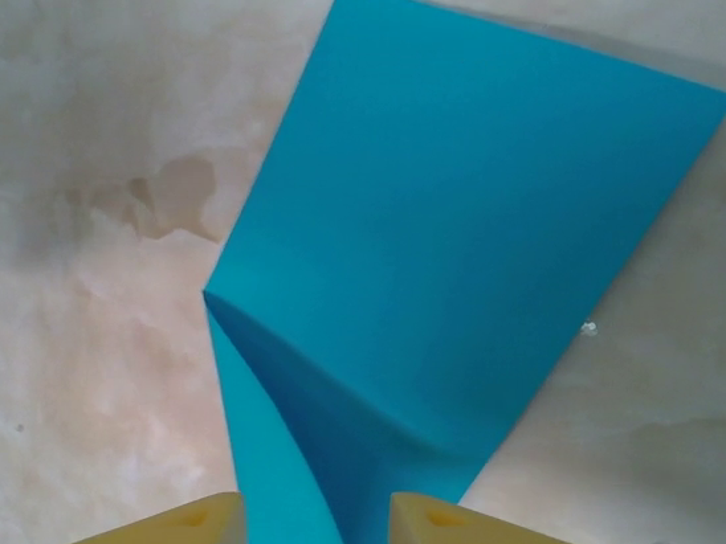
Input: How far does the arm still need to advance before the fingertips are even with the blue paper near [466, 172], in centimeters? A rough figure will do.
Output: Looking down the gripper's axis, the fingertips are behind the blue paper near [466, 172] by 5 cm.
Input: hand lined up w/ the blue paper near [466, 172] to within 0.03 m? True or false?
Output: false
